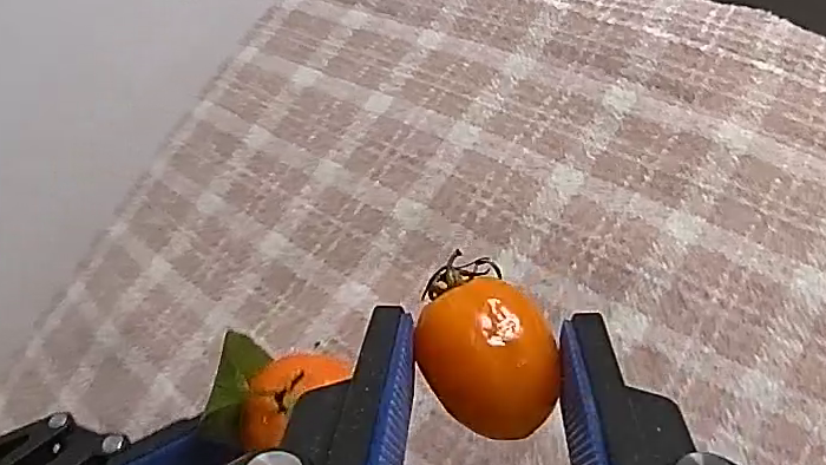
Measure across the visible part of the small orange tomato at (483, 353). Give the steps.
Physical size: about 2.6 cm
Endpoints: (438, 400), (534, 301)
Size in the image = sqrt((534 - 438)^2 + (400 - 301)^2) = 138 px
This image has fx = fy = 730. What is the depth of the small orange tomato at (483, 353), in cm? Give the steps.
Depth = focal length * physical size / size in the image = 730 * 2.6 / 138 = 13.8 cm
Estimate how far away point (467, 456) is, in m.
0.220
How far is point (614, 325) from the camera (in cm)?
22.9
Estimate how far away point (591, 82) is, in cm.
28.7
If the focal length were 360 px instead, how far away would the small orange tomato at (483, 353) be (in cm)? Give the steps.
Depth = focal length * physical size / size in the image = 360 * 2.6 / 138 = 6.8 cm
